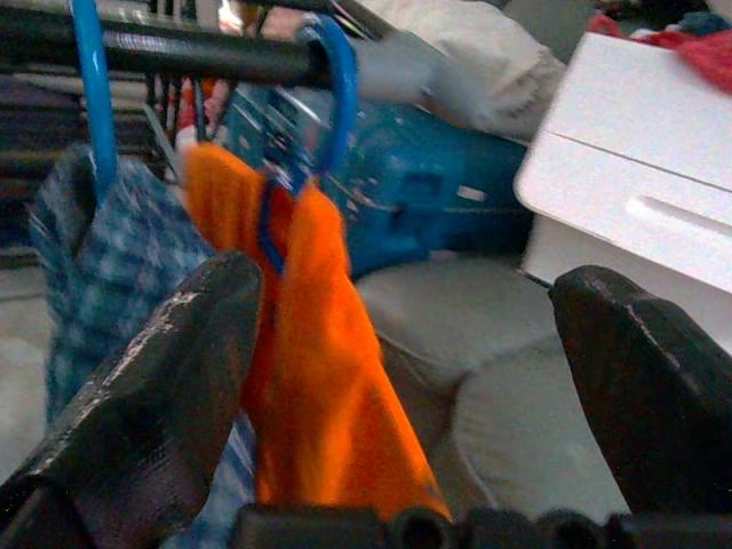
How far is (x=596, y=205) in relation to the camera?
0.470 metres

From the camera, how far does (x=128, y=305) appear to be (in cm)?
21.4

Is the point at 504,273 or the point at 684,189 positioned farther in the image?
the point at 504,273

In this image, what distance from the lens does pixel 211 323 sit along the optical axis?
0.074m

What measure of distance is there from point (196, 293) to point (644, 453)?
3.07 inches

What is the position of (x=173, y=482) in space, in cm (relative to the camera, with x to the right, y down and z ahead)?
(-2.8, 3.1, 6.7)

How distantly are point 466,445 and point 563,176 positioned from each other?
11.41 inches

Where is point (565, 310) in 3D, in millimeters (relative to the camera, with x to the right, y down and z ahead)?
(43, 9, 99)

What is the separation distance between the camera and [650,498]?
0.073 meters

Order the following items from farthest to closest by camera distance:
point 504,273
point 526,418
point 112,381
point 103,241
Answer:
point 504,273
point 526,418
point 103,241
point 112,381

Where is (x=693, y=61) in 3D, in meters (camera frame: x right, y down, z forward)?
(0.298, -0.190, 0.420)

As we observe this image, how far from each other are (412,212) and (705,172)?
303 mm

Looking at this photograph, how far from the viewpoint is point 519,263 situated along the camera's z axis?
612 millimetres

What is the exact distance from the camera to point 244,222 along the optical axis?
0.769ft

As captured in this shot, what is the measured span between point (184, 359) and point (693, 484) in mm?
73

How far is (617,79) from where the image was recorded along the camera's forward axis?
0.458m

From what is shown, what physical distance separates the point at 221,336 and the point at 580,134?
19.24 inches

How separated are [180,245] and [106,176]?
4.4 centimetres

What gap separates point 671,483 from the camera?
68mm

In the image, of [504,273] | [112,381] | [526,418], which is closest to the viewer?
[112,381]

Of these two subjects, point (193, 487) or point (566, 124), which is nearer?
point (193, 487)

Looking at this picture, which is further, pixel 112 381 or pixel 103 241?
pixel 103 241

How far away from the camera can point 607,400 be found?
84 millimetres
